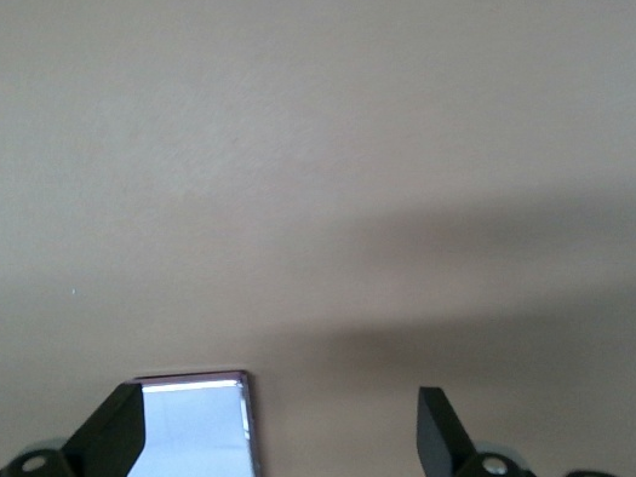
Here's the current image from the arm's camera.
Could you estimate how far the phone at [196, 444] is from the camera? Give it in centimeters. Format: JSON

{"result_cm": 26.3}

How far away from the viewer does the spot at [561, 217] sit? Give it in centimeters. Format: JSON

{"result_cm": 24.0}

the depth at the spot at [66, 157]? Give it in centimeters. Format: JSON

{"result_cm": 26.5}

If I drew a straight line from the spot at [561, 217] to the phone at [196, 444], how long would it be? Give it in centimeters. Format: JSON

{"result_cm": 23.2}

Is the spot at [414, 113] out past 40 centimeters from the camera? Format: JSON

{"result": false}

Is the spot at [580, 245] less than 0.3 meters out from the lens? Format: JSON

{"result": true}

